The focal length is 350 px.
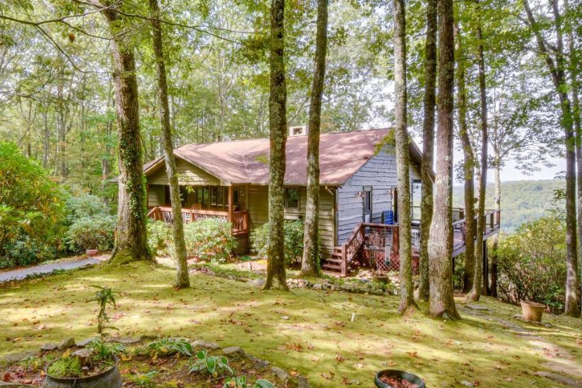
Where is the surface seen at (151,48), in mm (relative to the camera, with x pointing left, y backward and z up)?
(2824, -6576, 2914)

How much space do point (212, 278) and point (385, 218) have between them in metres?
9.96

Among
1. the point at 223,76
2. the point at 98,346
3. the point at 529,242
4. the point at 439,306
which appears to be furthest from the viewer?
the point at 223,76

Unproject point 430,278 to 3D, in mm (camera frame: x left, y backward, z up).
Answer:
(-2392, -6772, -1469)

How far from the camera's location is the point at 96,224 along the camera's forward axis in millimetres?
13732

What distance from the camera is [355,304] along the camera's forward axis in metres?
7.63

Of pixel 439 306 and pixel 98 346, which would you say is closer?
pixel 98 346

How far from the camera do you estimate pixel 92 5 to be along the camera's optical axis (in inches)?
113

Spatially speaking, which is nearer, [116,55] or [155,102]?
[116,55]

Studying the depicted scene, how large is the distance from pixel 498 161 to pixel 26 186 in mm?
17613

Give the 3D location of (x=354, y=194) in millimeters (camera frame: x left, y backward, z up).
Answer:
(-2377, -14619, 15)

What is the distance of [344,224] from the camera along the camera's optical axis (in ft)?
45.6

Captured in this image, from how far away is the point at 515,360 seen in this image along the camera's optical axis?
548cm

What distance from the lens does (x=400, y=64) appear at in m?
6.60

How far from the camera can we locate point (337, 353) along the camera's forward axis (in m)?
4.78

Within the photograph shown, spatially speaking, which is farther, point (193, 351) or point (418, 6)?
point (418, 6)

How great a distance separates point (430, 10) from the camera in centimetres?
712

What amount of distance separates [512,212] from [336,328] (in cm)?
5456

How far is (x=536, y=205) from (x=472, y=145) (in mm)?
39279

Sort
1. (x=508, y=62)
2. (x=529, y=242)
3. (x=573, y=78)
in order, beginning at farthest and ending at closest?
(x=529, y=242) > (x=508, y=62) > (x=573, y=78)

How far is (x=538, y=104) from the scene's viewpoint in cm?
1115

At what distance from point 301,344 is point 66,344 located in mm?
2958

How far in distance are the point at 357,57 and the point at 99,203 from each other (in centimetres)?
1892
